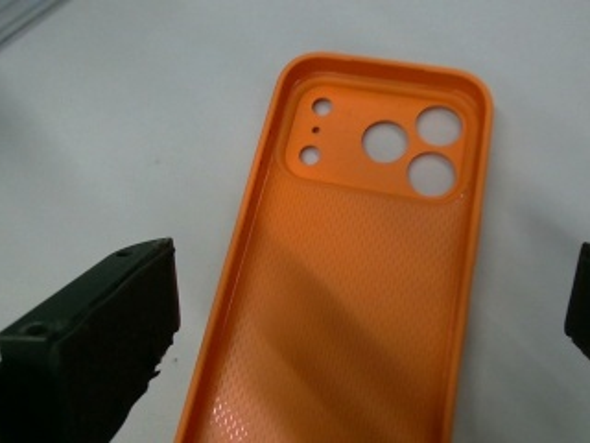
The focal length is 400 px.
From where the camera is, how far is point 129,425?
13.1 centimetres

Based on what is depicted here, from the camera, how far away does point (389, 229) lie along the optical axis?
0.133 metres

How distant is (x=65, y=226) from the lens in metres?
0.158

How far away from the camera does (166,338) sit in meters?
0.076

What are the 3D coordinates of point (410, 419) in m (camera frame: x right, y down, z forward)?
(0.034, 0.059, 0.115)

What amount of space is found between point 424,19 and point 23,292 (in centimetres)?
18.5

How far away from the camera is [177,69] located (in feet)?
0.564

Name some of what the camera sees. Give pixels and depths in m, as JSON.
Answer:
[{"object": "orange phone case", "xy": [356, 277], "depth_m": 0.130}]

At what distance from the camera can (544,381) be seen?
0.369 ft

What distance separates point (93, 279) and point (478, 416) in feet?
0.358

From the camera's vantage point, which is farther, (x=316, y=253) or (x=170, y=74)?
(x=170, y=74)

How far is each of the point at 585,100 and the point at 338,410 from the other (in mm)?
138

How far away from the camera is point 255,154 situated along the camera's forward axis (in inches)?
5.64

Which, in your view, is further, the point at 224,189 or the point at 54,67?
the point at 54,67

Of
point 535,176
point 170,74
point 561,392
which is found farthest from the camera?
point 170,74

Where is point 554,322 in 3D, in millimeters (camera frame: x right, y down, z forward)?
(80, 31, 117)

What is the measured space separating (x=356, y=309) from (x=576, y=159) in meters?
0.093

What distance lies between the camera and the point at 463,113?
5.52 inches
